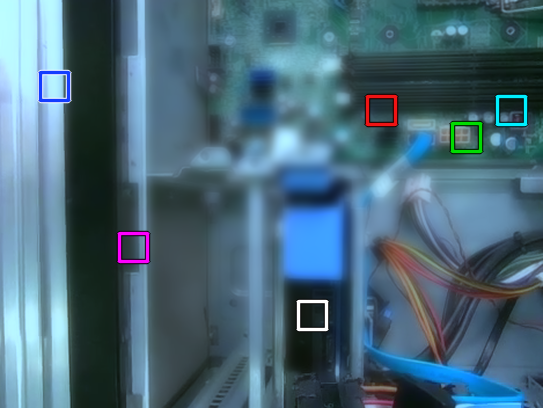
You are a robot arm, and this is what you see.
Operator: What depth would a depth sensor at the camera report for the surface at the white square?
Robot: approx. 0.169 m
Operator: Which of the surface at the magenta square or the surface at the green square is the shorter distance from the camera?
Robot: the surface at the magenta square
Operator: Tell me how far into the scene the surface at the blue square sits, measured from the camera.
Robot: approx. 0.355 m
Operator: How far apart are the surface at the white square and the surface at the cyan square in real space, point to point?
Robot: approx. 0.203 m
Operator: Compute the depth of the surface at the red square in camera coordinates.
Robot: approx. 0.295 m
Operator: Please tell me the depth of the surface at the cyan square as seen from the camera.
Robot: approx. 0.282 m
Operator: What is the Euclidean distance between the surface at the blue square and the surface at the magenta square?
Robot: approx. 0.243 m
